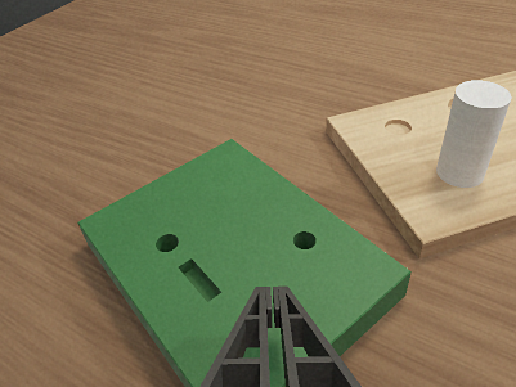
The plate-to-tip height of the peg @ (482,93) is 2 inches.
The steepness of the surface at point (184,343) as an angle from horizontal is 0 deg.
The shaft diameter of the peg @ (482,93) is 1 inch.
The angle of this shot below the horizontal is 45 deg.
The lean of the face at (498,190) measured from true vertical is 90 deg.
